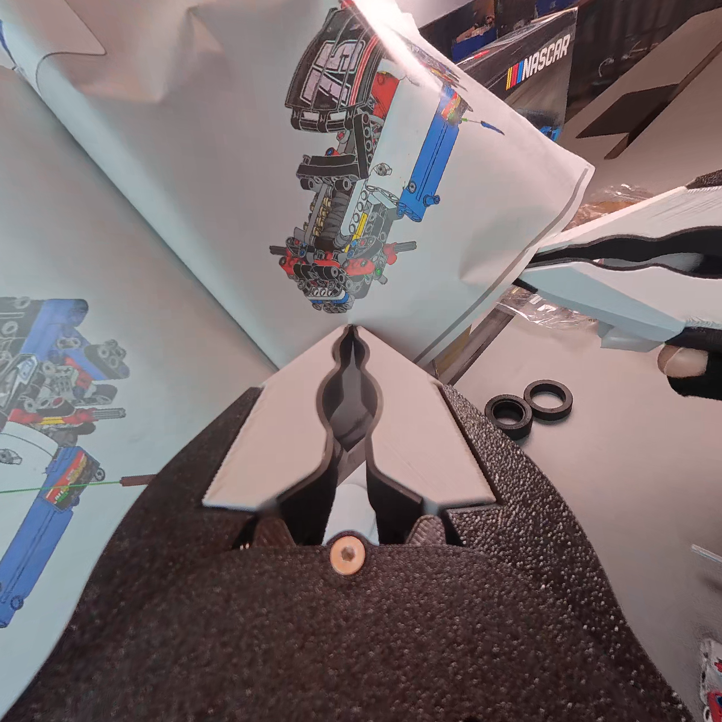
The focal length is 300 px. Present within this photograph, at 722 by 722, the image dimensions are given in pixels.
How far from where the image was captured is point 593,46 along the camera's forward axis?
2.857m

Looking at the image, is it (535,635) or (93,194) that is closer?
(535,635)

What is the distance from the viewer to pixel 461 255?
0.140m

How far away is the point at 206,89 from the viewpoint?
0.111 metres

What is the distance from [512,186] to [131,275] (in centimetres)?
15.9

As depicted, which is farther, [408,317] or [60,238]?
[408,317]

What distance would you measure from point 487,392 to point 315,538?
0.236m

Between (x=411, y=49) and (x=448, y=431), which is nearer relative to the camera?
(x=448, y=431)

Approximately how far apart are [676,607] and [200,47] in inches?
15.28

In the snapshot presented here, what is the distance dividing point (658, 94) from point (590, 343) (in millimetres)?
743

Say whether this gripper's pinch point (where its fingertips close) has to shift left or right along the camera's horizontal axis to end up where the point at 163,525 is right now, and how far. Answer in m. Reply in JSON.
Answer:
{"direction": "left", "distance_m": 0.039}

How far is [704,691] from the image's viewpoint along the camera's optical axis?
0.172 meters

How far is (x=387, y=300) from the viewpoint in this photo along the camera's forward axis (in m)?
0.147

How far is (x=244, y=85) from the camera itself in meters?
0.119

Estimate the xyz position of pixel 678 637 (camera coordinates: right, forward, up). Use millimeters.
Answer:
(197, 188, -172)

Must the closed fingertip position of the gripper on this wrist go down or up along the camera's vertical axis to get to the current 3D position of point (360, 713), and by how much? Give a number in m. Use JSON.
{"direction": "down", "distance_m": 0.057}

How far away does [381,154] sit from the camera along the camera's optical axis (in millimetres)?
140

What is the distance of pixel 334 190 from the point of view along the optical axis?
13.7cm

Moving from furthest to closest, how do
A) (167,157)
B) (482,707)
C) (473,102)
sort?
(473,102) > (167,157) > (482,707)

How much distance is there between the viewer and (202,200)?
112 millimetres

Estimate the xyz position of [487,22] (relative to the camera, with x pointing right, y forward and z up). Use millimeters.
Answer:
(895, 2149, 2403)

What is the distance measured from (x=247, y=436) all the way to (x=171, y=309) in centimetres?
6.3

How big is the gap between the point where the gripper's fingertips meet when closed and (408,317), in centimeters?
2.5

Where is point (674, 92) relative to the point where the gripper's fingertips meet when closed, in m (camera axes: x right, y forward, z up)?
(0.661, 0.485, 0.550)

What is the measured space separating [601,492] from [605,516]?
0.019 meters

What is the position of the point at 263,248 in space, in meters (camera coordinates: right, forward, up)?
(-0.040, 0.126, 0.047)

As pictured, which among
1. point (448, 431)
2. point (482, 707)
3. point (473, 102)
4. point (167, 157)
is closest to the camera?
point (482, 707)
